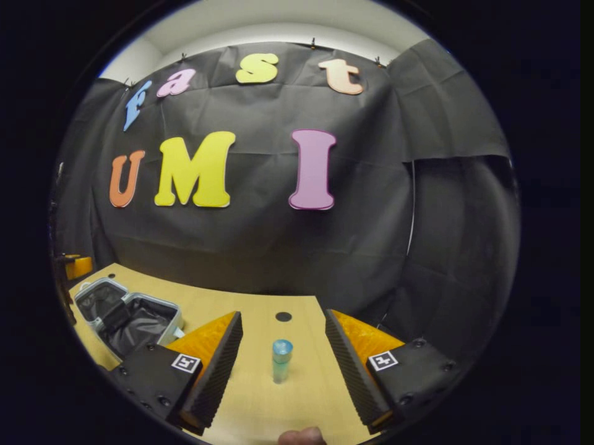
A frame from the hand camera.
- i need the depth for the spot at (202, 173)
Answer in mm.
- About 676 mm from the camera.
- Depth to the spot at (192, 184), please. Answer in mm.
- The spot at (192, 184) sits about 688 mm away.
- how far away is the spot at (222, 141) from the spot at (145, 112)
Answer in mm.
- Around 508 mm, point to point.
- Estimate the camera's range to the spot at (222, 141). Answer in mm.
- About 668 mm.
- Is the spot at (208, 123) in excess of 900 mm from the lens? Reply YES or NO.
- NO
